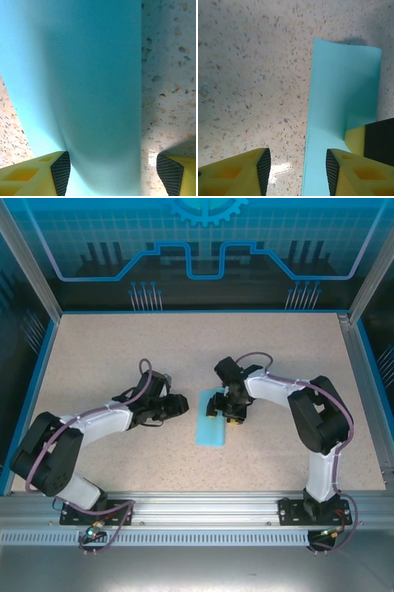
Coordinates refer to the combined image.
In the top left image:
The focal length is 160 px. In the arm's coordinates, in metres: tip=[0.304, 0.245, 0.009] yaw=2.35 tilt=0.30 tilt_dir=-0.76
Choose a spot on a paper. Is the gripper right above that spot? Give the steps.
Paper: pixel (85, 81)
Where the gripper would land: (119, 154)
Error right in the picture ≈ -0.016 m
Error up in the picture ≈ 0.045 m
Picture right, in the arm's axes = (cos(yaw), sin(yaw)) = (cos(2.35), sin(2.35)) = (-0.703, 0.711)
Picture up, in the arm's axes = (-sin(yaw), cos(yaw)) = (-0.711, -0.703)
Move = error right * picture right + error up * picture up = -0.016 * (-0.703, 0.711) + 0.045 * (-0.711, -0.703) = (-0.021, -0.043) m
Goal = tip + move = (0.304, 0.245) + (-0.021, -0.043) = (0.283, 0.202) m
Distance to move = sqrt((-0.021)^2 + (-0.043)^2) = 0.048 m
Lined up (within 0.02 m)? 0.048 >= 0.02, so no
